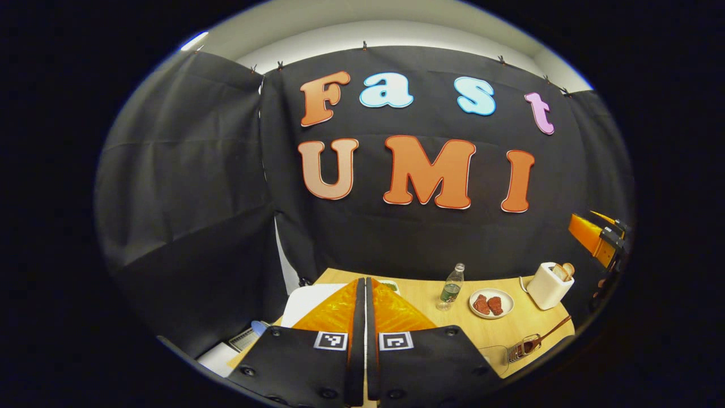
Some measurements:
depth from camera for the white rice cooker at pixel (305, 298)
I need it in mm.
Close to 402 millimeters.
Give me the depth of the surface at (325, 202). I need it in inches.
Approximately 34.2 inches.
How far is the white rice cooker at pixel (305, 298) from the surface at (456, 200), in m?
Around 0.631 meters, point to point.
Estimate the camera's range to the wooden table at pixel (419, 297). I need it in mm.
That's 592 millimeters.
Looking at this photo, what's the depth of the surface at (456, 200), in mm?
The surface at (456, 200) sits about 625 millimeters away.
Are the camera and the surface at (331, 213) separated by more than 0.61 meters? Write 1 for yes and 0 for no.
1
